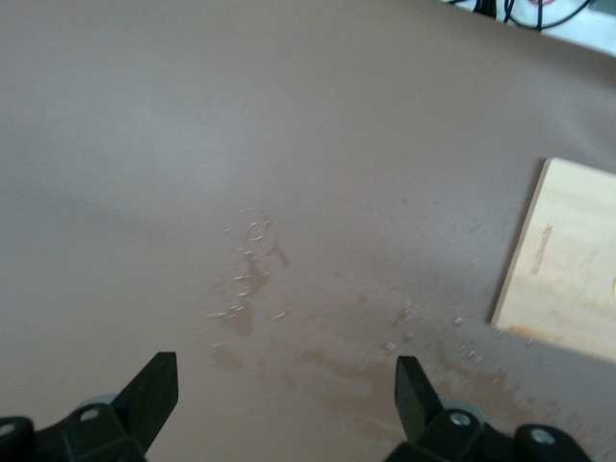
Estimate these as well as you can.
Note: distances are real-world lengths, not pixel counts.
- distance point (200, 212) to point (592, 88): 55 cm
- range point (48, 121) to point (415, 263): 53 cm
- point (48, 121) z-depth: 50 cm
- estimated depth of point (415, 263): 51 cm
